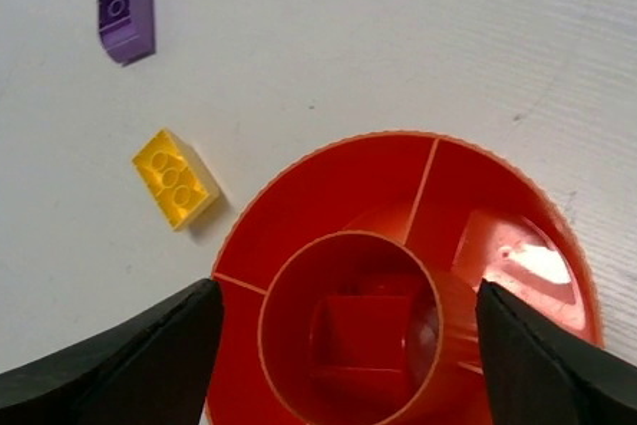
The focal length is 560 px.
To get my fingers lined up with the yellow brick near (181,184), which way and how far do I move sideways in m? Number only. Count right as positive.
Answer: -0.111
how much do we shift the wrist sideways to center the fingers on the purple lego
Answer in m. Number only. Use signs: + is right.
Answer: -0.171
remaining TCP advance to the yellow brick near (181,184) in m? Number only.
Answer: 0.156
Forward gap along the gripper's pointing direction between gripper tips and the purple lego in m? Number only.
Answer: 0.299
